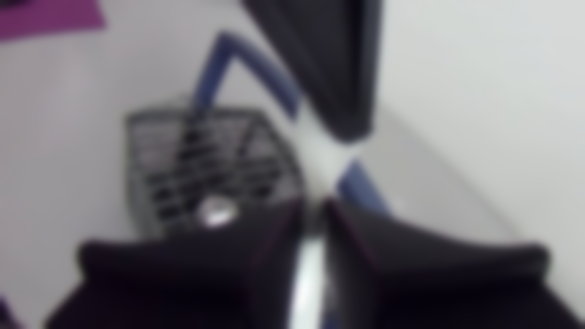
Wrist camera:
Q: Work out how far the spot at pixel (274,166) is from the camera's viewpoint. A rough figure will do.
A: Looks like 28 cm.
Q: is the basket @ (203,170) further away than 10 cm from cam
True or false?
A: True
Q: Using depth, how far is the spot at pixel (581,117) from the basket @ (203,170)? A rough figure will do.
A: 73 cm
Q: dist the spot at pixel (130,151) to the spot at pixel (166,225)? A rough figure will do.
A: 7 cm
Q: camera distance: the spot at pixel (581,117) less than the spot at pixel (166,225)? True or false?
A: False
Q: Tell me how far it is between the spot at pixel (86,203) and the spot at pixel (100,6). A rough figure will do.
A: I get 52 cm.
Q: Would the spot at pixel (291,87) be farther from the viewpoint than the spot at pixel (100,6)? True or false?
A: False
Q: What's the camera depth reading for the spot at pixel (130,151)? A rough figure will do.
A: 23 cm.
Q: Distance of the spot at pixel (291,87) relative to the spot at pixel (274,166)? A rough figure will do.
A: Roughly 11 cm.
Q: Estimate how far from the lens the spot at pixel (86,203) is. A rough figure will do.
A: About 28 cm.
